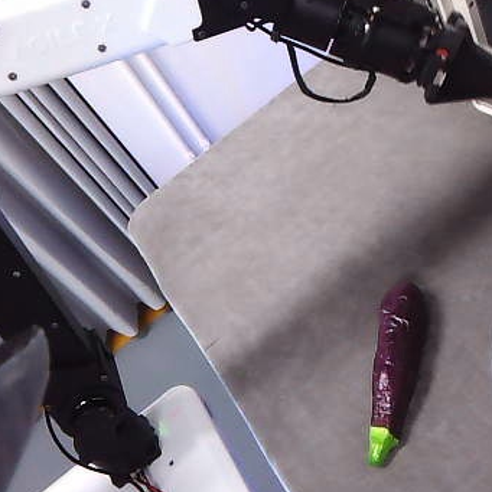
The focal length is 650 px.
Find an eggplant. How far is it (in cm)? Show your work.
Pixel: (397, 358)
Endpoints: (372, 370), (419, 375)
Apparent span = √((419 − 372)² + (375 − 370)²) = 47 px
True span ≈ 4.2 cm
Distance from the camera = focal length × true span / apparent span = 650 × 4.2 / 47 = 58.1 cm
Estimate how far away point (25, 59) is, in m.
0.395
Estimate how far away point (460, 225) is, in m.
0.672
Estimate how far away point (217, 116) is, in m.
1.643
